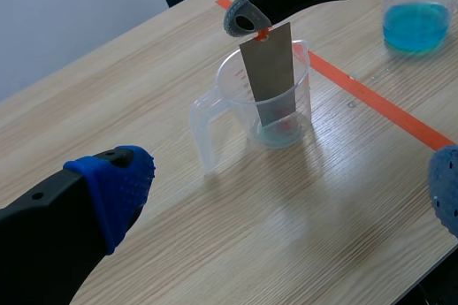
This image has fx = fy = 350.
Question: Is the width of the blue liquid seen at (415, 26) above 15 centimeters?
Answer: no

